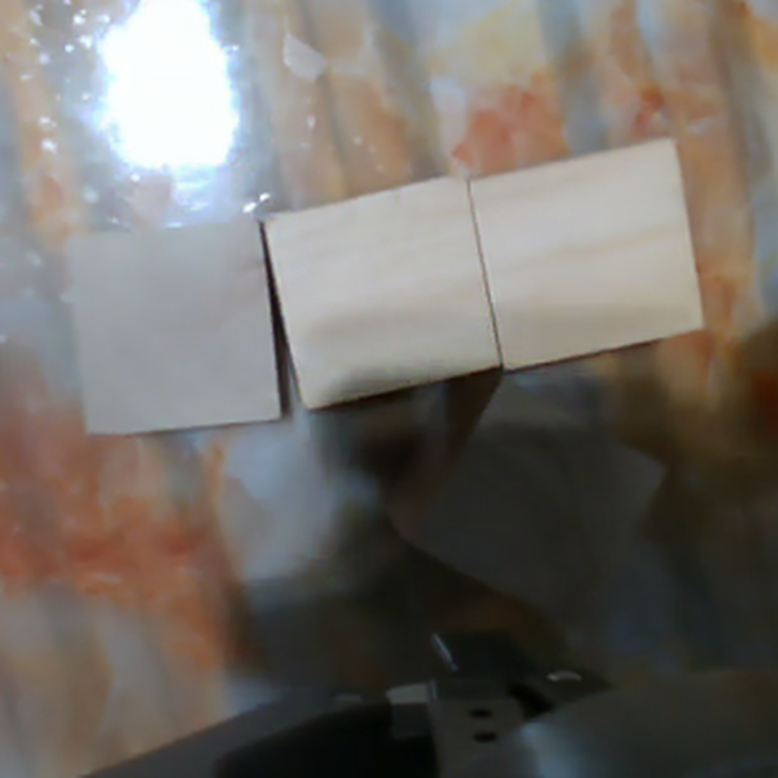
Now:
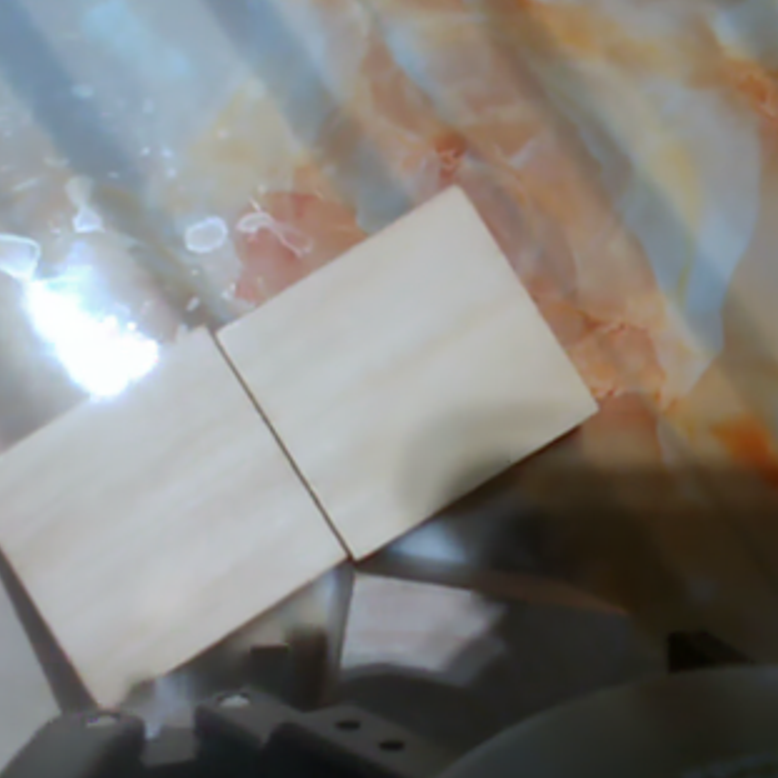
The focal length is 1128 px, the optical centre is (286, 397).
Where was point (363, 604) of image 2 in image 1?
[499, 400]
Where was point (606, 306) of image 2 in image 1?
[711, 259]
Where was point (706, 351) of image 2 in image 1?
[767, 316]
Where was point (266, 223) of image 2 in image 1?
[497, 107]
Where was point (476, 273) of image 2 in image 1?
[660, 207]
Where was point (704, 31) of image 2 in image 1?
out of view
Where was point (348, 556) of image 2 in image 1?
[500, 365]
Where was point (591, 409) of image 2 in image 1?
[698, 325]
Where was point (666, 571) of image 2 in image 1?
[675, 458]
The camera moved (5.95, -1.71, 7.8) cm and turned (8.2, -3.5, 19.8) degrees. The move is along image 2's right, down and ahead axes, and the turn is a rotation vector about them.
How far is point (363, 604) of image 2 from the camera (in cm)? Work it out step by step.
Same point in image 1: (499, 400)
Lens distortion: small
With the camera's turn undone = (499, 400) rotated by (-8.2, 3.5, -19.8) degrees = (588, 474)
Shift in x = 588 − 363 = 225 px
Pixels from centre = 588 − 286 = 302 px
Depth = (focal length × move right − pixels from centre × move ahead) ÷ shift = (1128 × 5.95 − 302 × 7.8) ÷ 225 = (6711.6 − 2355.6) ÷ 225 = 4356 ÷ 225 = 19.4 cm
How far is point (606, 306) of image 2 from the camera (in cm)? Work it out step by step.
Same point in image 1: (711, 259)
Lens distortion: small
With the camera's turn undone = (711, 259) rotated by (-8.2, 3.5, -19.8) degrees = (737, 268)
Shift in x = 737 − 606 = 131 px
Pixels from centre = 737 − 286 = 451 px
Depth = (focal length × move right − pixels from centre × move ahead) ÷ shift = (1128 × 5.95 − 451 × 7.8) ÷ 131 = (6711.6 − 3517.8) ÷ 131 = 3193.8 ÷ 131 = 24.4 cm
